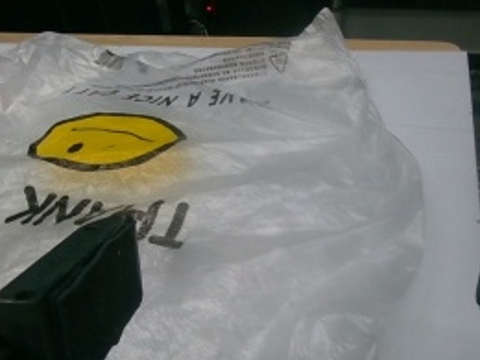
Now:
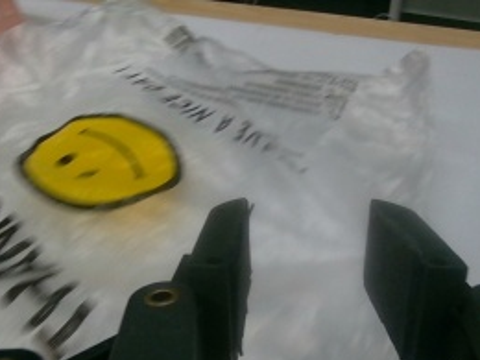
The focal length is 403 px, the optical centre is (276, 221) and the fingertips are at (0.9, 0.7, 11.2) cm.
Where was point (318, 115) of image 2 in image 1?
[266, 74]
